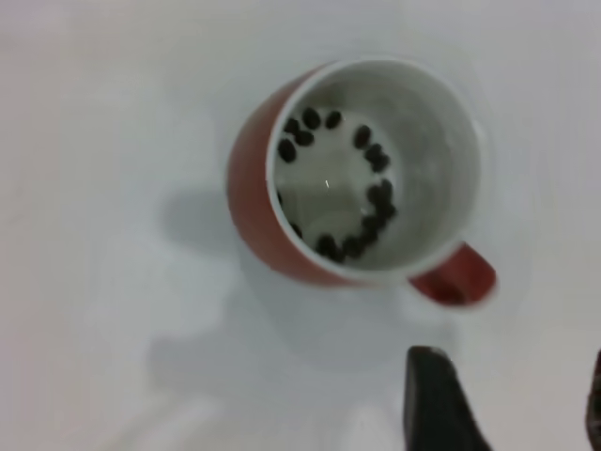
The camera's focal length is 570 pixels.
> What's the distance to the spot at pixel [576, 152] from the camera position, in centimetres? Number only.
31.7
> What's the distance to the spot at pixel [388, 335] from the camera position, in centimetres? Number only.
29.8
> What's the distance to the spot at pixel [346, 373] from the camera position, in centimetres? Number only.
29.5
